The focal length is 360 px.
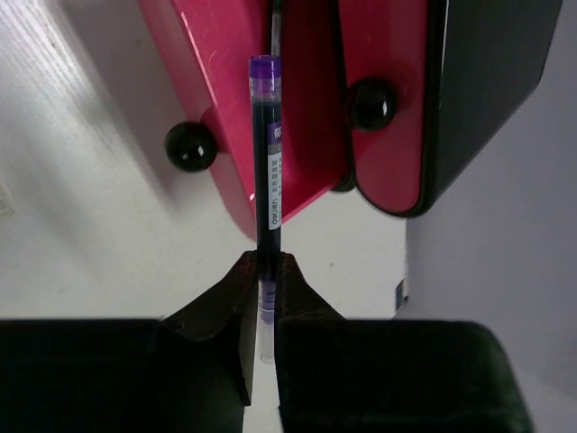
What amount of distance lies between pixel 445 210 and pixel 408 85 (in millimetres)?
532

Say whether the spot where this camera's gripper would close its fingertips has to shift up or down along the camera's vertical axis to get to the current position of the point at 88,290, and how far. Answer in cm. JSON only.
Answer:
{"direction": "down", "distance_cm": 4.0}

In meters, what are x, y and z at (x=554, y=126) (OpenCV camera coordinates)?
(0.347, -0.118, 0.445)

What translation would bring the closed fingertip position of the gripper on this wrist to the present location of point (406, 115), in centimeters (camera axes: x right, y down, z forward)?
(7.6, -7.5, 4.9)

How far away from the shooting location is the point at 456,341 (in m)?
0.032

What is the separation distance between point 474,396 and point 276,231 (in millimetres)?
102

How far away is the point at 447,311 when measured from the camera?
845 mm

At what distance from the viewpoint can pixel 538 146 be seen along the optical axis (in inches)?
18.59

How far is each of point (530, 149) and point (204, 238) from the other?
454 millimetres

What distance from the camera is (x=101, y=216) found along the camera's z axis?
0.271 m

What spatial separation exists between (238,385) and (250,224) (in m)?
0.181

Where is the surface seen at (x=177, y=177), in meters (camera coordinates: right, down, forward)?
(-0.090, -0.037, 0.305)

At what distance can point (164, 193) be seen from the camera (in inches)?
11.90

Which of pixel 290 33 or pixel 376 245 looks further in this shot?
pixel 376 245

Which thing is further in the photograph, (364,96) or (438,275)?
(438,275)

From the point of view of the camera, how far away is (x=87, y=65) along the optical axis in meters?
0.228

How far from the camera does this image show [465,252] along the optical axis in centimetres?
68.6

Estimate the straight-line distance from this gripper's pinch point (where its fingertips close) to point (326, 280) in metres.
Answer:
0.430

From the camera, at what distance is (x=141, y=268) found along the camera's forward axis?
31.3 cm

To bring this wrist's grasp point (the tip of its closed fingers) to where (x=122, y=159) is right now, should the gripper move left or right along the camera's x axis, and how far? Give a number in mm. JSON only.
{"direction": "left", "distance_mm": 115}

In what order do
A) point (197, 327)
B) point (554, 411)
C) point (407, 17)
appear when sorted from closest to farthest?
point (197, 327) < point (407, 17) < point (554, 411)

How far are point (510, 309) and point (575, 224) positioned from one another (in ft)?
0.851

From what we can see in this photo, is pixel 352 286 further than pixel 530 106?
Yes

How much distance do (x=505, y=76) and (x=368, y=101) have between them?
127mm

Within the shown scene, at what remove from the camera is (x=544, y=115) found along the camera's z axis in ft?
1.463

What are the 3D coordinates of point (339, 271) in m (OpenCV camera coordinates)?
(0.095, 0.086, 0.586)

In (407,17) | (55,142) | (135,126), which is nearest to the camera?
(407,17)
